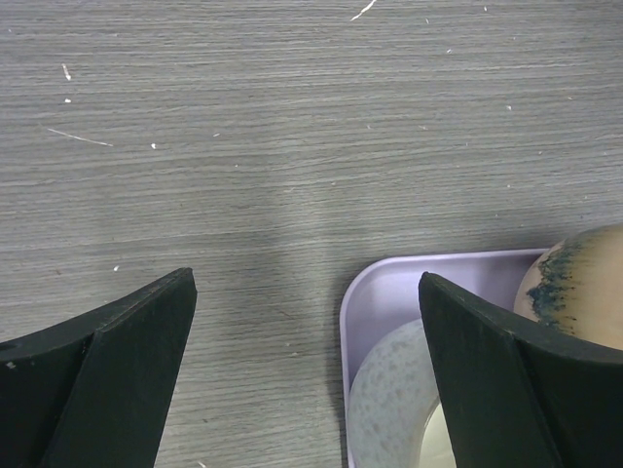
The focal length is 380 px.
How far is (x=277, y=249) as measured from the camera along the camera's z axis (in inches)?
8.66

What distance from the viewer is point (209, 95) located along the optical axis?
227 millimetres

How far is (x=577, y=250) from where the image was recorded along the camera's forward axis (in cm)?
17.5

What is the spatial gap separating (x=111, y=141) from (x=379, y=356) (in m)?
0.187

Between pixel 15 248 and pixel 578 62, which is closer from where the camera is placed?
pixel 15 248

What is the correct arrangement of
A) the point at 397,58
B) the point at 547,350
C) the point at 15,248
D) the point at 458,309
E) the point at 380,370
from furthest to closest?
the point at 397,58
the point at 15,248
the point at 380,370
the point at 458,309
the point at 547,350

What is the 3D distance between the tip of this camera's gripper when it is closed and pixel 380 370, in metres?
0.052

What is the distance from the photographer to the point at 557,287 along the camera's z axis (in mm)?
174

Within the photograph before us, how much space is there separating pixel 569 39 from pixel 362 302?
0.755ft

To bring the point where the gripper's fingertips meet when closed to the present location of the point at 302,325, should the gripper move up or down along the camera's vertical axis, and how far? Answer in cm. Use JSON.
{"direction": "down", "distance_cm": 3.4}

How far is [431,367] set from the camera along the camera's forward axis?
140 millimetres

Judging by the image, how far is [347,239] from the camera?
0.738ft

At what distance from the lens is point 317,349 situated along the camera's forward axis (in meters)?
0.216

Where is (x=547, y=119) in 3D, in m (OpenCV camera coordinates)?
(0.155, -0.077, 0.248)

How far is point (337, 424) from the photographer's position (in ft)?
0.694

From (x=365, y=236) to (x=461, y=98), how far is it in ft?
0.364

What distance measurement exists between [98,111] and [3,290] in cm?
11.1

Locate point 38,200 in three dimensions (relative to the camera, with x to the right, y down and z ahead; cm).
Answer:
(-15.2, -2.0, 20.9)

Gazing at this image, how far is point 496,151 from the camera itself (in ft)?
0.792

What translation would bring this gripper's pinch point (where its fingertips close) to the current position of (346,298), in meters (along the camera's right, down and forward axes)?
(0.021, 0.018, 0.061)

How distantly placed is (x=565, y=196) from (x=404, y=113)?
117 mm

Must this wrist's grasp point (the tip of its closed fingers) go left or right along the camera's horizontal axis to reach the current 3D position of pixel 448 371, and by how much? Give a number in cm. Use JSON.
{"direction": "right", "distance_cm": 4.4}

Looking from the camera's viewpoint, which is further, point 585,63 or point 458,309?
point 585,63

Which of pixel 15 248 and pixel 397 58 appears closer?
pixel 15 248

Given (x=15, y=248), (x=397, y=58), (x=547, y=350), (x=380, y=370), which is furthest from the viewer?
(x=397, y=58)

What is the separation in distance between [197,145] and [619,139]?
275mm

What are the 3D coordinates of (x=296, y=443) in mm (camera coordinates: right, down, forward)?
(-8, 114, 208)
